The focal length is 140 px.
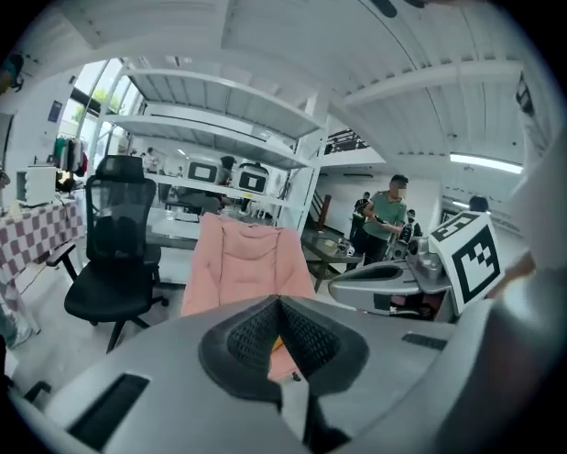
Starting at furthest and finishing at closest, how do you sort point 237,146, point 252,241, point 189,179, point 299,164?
point 299,164 → point 237,146 → point 189,179 → point 252,241

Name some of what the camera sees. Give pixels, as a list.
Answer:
- orange cushion [277, 344]

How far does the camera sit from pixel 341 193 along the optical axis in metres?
5.114

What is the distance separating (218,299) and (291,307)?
704mm

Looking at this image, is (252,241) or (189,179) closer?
(252,241)

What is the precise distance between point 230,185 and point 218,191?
285mm

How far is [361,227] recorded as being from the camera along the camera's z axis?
1828 mm

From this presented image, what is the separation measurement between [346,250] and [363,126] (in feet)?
7.285

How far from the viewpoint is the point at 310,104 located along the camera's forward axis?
1.546 m

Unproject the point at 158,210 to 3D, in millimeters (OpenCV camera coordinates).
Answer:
(-1299, -179, 1144)

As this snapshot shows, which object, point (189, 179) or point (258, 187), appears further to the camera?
point (258, 187)

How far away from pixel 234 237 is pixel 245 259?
15.3cm

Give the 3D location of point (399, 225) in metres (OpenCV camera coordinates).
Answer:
(1.426, -0.027, 1.431)

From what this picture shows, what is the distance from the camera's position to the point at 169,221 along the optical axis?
1004 millimetres

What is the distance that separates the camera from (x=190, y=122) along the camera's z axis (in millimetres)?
714

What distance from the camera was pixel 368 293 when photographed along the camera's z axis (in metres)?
0.124

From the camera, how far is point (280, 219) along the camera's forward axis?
1868 mm

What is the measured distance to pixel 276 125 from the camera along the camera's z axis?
53.67 inches
